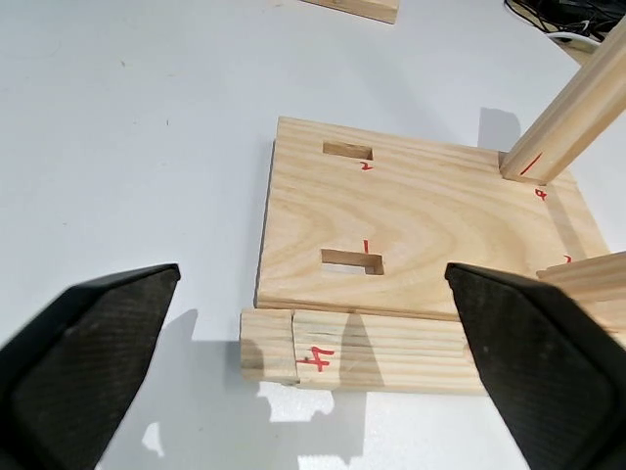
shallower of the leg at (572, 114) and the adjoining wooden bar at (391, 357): The adjoining wooden bar.
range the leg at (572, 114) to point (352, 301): 178 mm.
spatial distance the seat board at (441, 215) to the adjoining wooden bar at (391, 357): 98 mm.
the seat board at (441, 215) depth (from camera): 191 mm.
